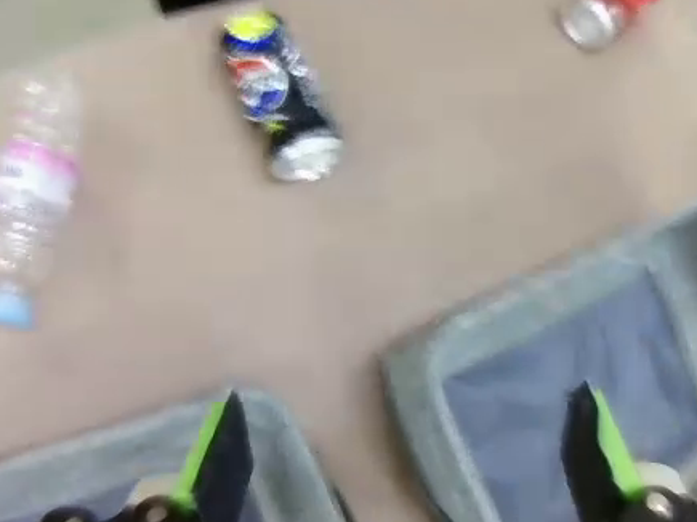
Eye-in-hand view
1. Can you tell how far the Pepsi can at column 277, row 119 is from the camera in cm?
Roughly 36.2 cm.
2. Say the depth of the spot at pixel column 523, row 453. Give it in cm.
Its depth is about 37.6 cm.
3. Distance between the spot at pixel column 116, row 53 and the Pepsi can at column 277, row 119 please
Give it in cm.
About 15.0 cm, straight-line.
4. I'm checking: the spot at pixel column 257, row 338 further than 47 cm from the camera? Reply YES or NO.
NO.
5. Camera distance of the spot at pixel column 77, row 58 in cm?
I'd say 38.8 cm.
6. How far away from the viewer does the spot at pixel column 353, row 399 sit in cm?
About 37.3 cm.
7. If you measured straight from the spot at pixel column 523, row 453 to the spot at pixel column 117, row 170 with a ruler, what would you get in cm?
Roughly 34.2 cm.
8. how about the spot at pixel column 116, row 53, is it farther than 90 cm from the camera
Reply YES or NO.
NO.
